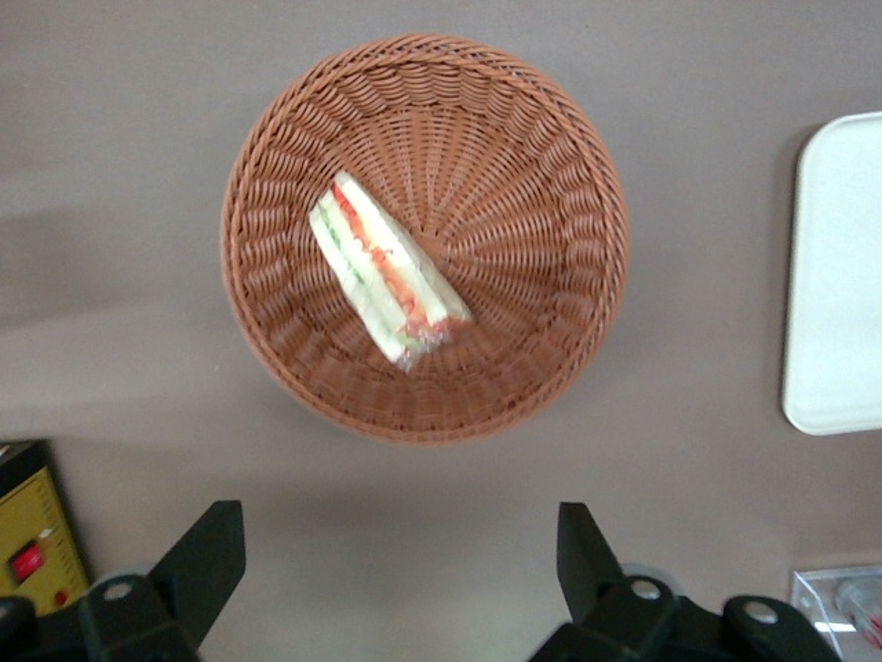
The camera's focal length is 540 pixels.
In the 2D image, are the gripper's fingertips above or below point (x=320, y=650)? In the 2D image, the gripper's fingertips are above point (x=320, y=650).
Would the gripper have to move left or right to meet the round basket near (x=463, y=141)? Pretty sure it's right.
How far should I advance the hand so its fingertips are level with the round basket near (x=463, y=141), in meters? 0.262 m forward.
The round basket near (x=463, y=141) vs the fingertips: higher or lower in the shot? In the shot, the round basket near (x=463, y=141) appears higher than the fingertips.
